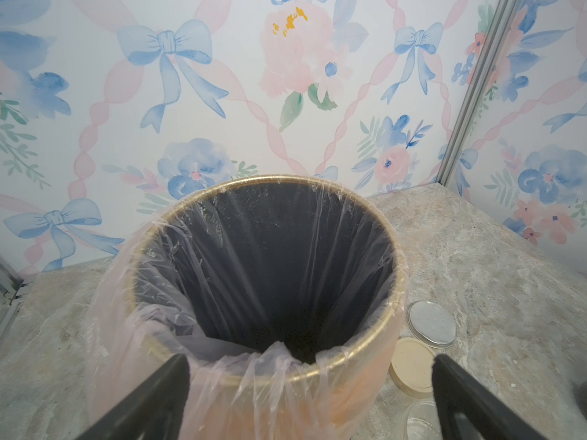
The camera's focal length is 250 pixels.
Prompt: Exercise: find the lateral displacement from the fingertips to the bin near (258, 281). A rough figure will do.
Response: Left by 7 centimeters.

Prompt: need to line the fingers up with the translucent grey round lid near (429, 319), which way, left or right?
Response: Right.

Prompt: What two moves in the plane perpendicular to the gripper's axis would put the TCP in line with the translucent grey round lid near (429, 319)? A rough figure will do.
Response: Right by 21 centimeters, down by 26 centimeters.

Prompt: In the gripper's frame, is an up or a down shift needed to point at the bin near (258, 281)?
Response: Down.

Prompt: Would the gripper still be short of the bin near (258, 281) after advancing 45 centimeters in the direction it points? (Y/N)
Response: N.

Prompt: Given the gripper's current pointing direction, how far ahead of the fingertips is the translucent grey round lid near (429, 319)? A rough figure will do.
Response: Approx. 26 centimeters.

